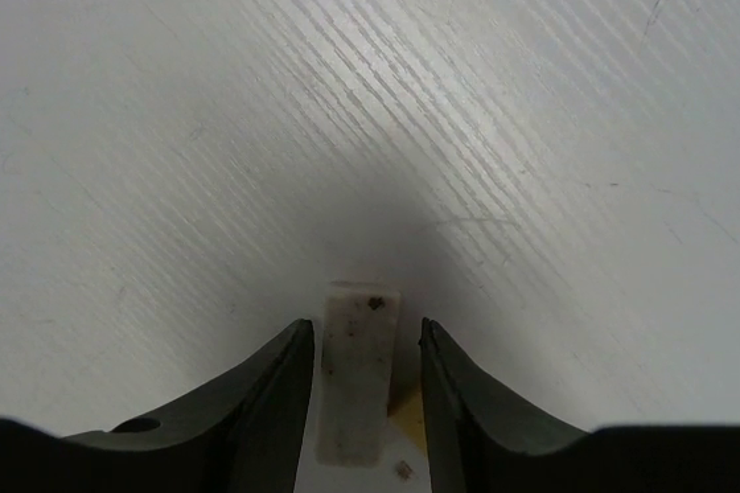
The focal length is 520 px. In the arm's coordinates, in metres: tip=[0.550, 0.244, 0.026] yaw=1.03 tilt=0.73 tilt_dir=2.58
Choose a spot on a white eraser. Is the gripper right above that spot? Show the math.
White eraser: pixel (362, 312)
Where the gripper would land: (365, 332)
Gap right in the image ~ -0.001 m
Gap up in the image ~ 0.007 m
Image right, in the arm's axes = (cos(yaw), sin(yaw)) = (cos(1.03), sin(1.03)) = (0.515, 0.857)
Image up, in the arm's axes = (-sin(yaw), cos(yaw)) = (-0.857, 0.515)
Move = gap right * image right + gap up * image up = -0.001 * (0.515, 0.857) + 0.007 * (-0.857, 0.515) = (-0.007, 0.003) m
Target = tip + move = (0.550, 0.244) + (-0.007, 0.003) = (0.543, 0.247) m
Length of the move = sqrt((-0.007)**2 + 0.003**2) = 0.008 m
Lined up (within 0.02 m)? 0.008 < 0.02, so yes
